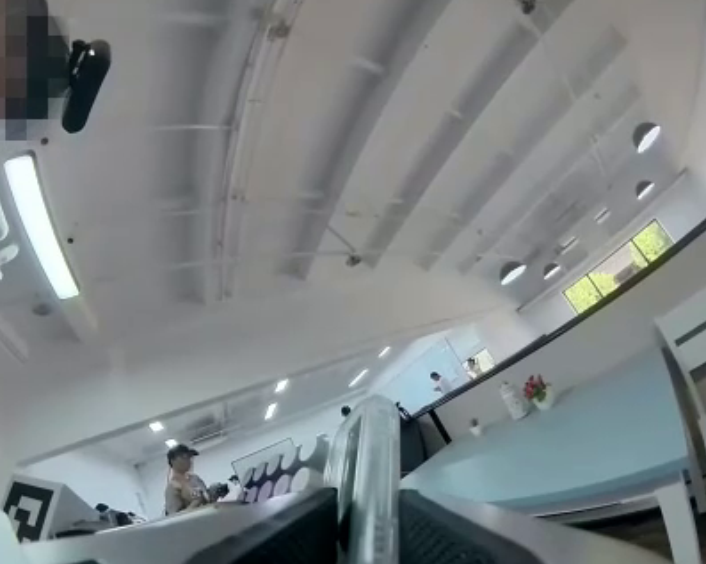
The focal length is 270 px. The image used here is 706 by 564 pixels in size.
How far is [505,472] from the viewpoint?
538 millimetres

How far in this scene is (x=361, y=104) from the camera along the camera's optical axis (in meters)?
2.627

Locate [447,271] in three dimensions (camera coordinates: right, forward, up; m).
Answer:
(2.069, 5.810, 0.288)

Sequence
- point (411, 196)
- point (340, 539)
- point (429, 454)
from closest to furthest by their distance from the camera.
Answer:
point (340, 539), point (429, 454), point (411, 196)

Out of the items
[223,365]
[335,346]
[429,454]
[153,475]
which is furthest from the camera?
[153,475]

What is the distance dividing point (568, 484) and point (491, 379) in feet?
3.172

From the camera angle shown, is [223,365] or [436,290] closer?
[223,365]

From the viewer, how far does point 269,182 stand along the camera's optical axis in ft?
9.045

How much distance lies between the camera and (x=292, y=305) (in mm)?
3690

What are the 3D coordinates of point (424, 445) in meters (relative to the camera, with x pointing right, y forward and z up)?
(0.430, 1.371, -0.972)

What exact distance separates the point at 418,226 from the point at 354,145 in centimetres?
211.7

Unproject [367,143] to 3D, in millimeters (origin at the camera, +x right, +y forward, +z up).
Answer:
(129, 2734, 1426)

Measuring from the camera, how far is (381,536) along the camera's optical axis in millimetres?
72

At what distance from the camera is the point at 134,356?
2411 millimetres

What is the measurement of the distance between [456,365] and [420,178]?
3783 mm

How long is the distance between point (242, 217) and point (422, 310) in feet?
10.910

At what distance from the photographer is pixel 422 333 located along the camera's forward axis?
452.6 cm

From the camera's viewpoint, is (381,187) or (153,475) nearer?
(381,187)

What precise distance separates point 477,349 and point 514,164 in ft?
12.129

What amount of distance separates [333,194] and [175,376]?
8.696ft

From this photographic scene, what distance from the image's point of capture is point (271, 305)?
11.655 ft

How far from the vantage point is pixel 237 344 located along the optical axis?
9.785ft
